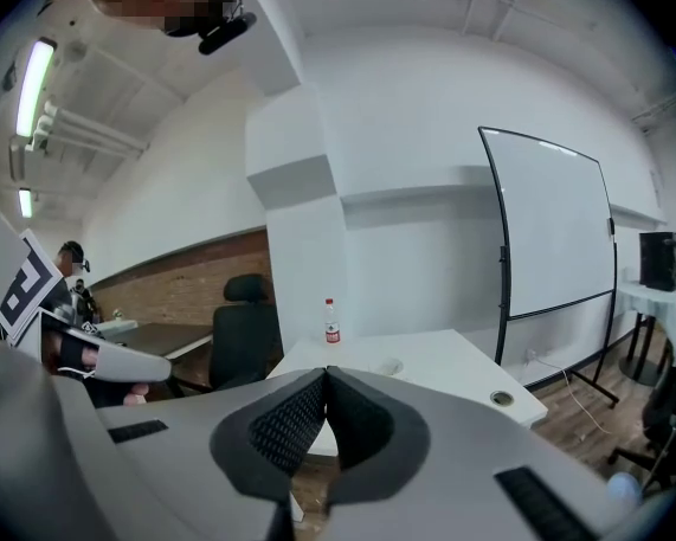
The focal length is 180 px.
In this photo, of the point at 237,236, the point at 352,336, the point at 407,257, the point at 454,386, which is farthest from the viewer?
the point at 237,236

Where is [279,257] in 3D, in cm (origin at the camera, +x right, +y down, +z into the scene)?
(-29.7, -6.8, 89.0)

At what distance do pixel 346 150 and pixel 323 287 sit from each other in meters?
0.716

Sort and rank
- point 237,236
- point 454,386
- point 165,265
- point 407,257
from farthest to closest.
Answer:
point 165,265 > point 237,236 > point 407,257 > point 454,386

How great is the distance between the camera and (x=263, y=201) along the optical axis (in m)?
0.845

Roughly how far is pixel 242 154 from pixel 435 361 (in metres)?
1.488

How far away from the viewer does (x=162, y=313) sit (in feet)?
4.194

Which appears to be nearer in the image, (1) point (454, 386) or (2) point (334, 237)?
(1) point (454, 386)

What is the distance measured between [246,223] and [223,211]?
0.215 meters

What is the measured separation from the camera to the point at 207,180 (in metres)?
0.997

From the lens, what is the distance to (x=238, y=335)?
93.9 cm

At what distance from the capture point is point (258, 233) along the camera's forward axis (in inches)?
43.57

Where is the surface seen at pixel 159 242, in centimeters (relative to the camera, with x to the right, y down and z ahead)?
(-147.4, -25.0, 108.1)

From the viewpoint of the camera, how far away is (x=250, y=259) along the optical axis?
1125 mm

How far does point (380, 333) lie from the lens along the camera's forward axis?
101.4 cm

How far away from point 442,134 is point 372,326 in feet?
3.797

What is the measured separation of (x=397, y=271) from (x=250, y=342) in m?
0.929

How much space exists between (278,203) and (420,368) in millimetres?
940

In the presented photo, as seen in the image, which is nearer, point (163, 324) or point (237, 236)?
point (237, 236)

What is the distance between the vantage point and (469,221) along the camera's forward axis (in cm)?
92.4

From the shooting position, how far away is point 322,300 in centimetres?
86.3

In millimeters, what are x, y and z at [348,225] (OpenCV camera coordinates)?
(62, -258, 1013)

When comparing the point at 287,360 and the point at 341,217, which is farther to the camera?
the point at 341,217
